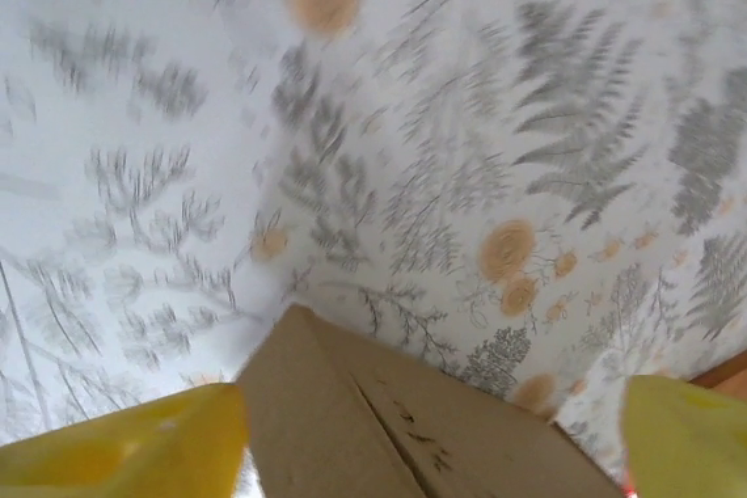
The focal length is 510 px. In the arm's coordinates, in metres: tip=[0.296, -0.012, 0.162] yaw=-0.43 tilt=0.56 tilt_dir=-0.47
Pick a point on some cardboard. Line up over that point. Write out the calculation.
Cardboard: pixel (371, 440)
Spot straight below the gripper: (238, 167)
Error right in the picture ≈ 0.006 m
Error up in the picture ≈ -0.060 m
Picture right, in the arm's axes = (cos(yaw), sin(yaw)) = (cos(-0.43), sin(-0.43)) = (0.909, -0.417)
Picture up, in the arm's axes = (-sin(yaw), cos(yaw)) = (0.417, 0.909)
Move = error right * picture right + error up * picture up = 0.006 * (0.909, -0.417) + (-0.060) * (0.417, 0.909) = (-0.020, -0.057) m
New position = tip + move = (0.296, -0.012) + (-0.020, -0.057) = (0.276, -0.069) m
Distance to move = sqrt((-0.020)^2 + (-0.057)^2) = 0.060 m
Lined up to begin with (within 0.02 m)? 0.060 >= 0.02, so no
